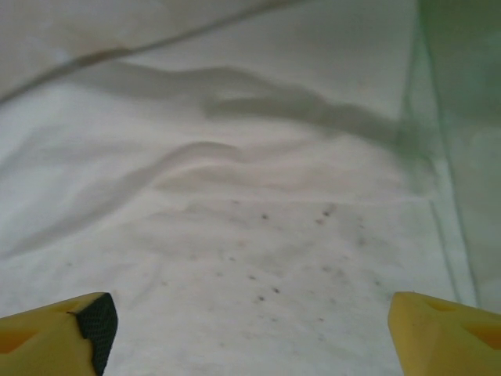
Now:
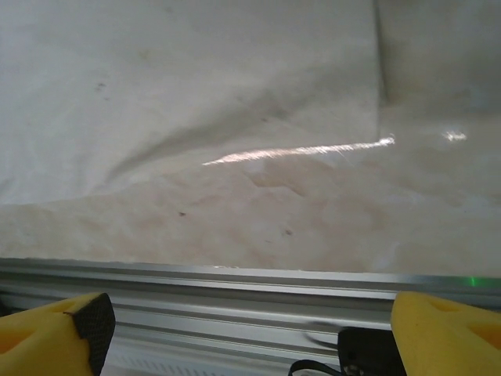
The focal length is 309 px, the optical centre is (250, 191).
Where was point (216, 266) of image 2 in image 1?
out of view
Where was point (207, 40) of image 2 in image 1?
out of view
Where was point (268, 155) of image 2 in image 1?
out of view
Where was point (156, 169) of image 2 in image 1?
out of view
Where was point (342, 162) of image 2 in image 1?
out of view
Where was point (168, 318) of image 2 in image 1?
out of view
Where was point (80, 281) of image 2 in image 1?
out of view
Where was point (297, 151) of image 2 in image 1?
out of view
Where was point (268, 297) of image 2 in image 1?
out of view
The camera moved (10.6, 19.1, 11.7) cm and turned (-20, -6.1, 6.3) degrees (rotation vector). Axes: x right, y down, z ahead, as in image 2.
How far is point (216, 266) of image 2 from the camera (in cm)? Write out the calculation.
Match in image 1: out of view, so can't triangulate
Depth by eye ≈ 22.5 cm
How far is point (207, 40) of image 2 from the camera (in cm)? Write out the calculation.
Match in image 1: out of view, so can't triangulate
Depth by eye ≈ 14.1 cm
